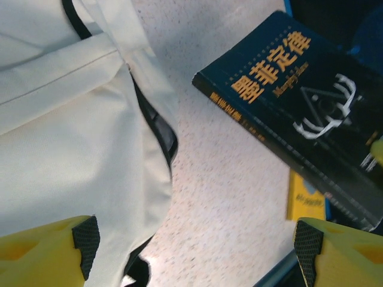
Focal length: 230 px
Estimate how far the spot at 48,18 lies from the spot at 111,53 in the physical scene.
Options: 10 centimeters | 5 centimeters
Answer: 5 centimeters
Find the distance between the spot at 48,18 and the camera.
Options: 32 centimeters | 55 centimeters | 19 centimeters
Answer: 19 centimeters
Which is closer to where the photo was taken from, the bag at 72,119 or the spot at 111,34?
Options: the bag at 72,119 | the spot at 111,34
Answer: the bag at 72,119
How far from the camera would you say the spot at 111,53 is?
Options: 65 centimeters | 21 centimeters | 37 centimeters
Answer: 21 centimeters
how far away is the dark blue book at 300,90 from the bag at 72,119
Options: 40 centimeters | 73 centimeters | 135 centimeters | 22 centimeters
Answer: 22 centimeters
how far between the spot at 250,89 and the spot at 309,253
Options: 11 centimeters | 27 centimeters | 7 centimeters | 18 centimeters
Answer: 18 centimeters
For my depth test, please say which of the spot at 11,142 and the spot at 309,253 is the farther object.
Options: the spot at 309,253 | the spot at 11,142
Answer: the spot at 11,142
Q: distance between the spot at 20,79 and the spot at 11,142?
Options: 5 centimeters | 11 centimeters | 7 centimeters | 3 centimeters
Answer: 5 centimeters
